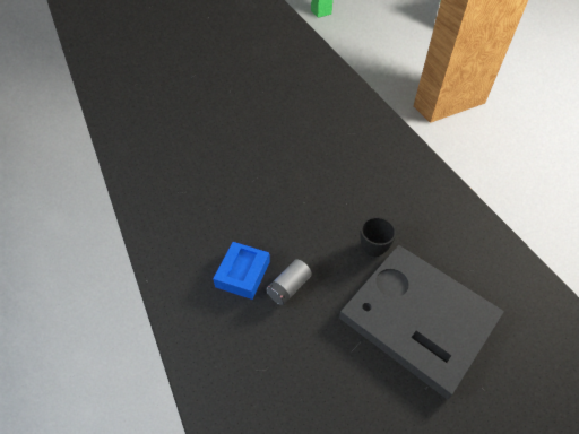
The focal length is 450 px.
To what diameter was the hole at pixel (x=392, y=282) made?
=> 0.046 m.
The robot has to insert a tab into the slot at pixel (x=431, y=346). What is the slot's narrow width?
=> 0.013 m.
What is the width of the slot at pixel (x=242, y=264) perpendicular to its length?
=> 0.026 m.
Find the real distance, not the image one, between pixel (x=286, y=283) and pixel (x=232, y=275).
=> 0.081 m.
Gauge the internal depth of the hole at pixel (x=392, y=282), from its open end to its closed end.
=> 0.005 m.
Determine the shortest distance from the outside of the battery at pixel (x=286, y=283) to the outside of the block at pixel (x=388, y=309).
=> 0.067 m.
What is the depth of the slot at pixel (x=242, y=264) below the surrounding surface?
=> 0.006 m.
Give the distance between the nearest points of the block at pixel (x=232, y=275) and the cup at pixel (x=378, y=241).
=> 0.136 m.
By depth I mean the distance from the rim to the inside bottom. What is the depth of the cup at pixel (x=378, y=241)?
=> 0.043 m.
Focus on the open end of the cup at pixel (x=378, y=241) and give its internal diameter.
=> 0.046 m.
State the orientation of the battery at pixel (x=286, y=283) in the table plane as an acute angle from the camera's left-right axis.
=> 49 degrees.
